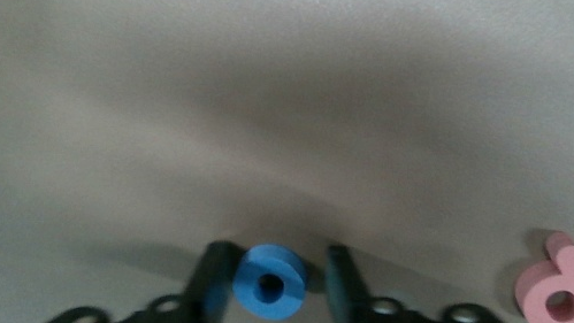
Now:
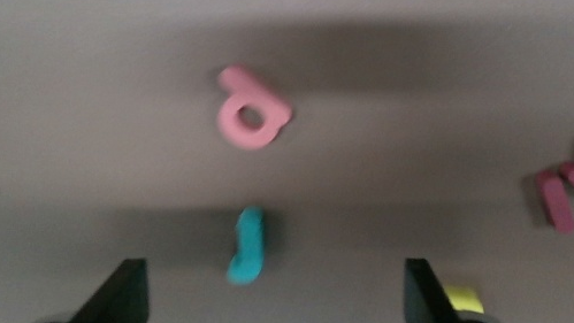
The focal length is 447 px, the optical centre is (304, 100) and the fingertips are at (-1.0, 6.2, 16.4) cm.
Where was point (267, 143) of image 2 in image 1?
out of view
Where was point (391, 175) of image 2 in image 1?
out of view
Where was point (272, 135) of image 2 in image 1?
out of view
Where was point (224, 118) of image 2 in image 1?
[535, 294]
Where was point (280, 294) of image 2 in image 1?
out of view
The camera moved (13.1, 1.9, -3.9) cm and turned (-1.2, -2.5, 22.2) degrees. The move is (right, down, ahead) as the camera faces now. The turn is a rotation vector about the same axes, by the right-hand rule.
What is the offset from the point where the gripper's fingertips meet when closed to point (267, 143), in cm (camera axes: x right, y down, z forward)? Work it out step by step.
In image 1: out of view, so can't triangulate
Estimated depth ~ 18.4 cm
Right of the camera = (x - centre x) * depth / focal length = (267 - 304) * 18.4 / 447 = -1.5 cm
Down from the camera = (y - centre y) * depth / focal length = (143 - 100) * 18.4 / 447 = 1.8 cm
From the fingertips = (right, down, depth) - fingertips = (-1.5, 1.8, 18.4) - (-1.0, 6.2, 16.4) = (-0.5, -4.4, 2.0) cm
Between the fingers? no
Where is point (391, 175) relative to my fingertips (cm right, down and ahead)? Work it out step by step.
In image 1: out of view, so can't triangulate
Estimated depth ~ 19.5 cm
Right of the camera = (x - centre x) * depth / focal length = (391 - 304) * 19.5 / 447 = 3.8 cm
Down from the camera = (y - centre y) * depth / focal length = (175 - 100) * 19.5 / 447 = 3.3 cm
From the fingertips = (right, down, depth) - fingertips = (3.8, 3.3, 19.5) - (-1.0, 6.2, 16.4) = (4.8, -2.9, 3.1) cm
Between the fingers? no
